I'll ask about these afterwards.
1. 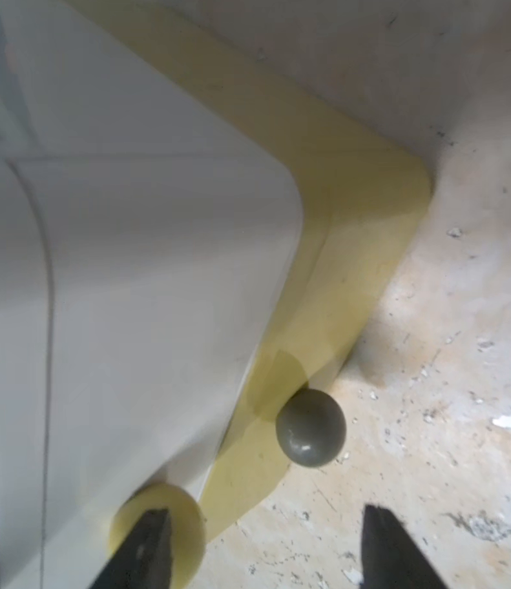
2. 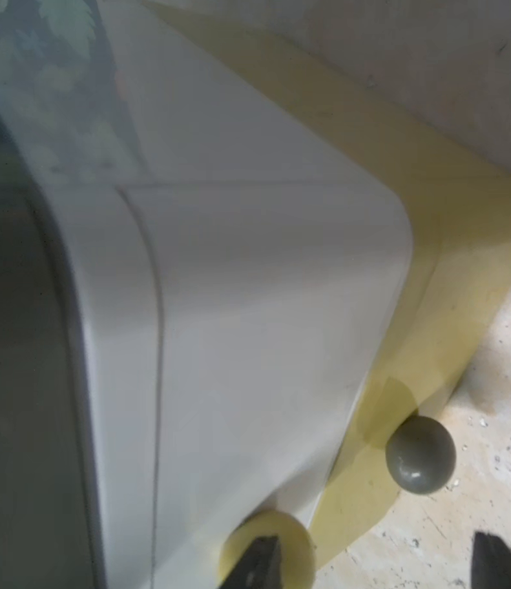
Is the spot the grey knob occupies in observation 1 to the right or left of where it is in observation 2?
left

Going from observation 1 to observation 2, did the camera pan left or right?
left

